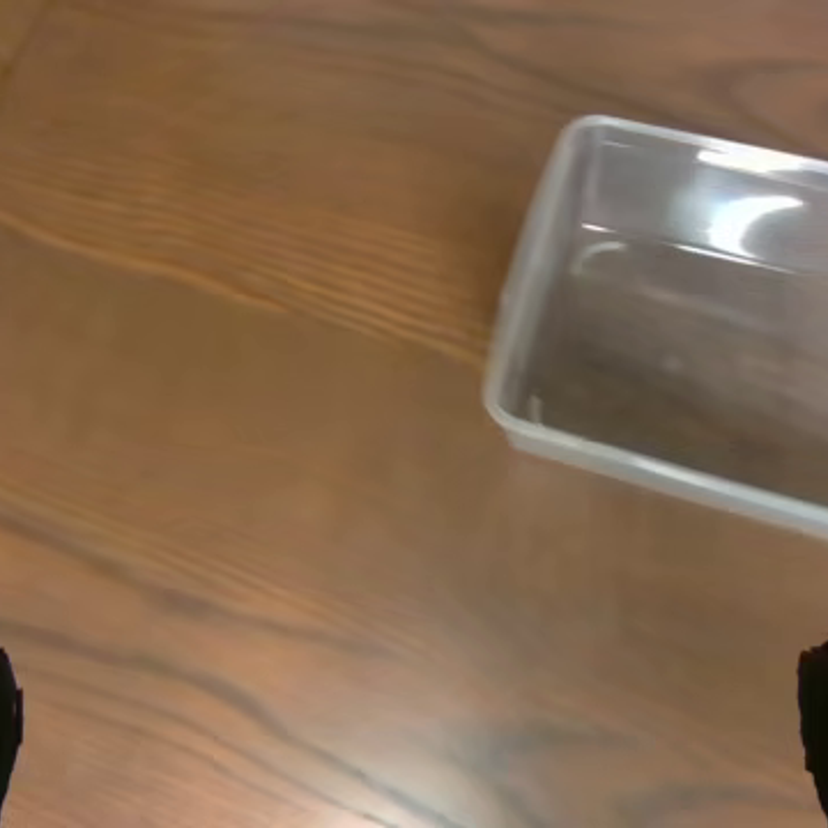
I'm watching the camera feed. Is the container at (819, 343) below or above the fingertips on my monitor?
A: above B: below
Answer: A
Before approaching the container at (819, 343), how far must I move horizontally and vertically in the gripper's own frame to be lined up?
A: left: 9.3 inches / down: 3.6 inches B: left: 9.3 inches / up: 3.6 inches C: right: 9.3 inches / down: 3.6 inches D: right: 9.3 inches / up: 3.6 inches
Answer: C
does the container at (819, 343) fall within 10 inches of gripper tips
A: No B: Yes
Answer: A
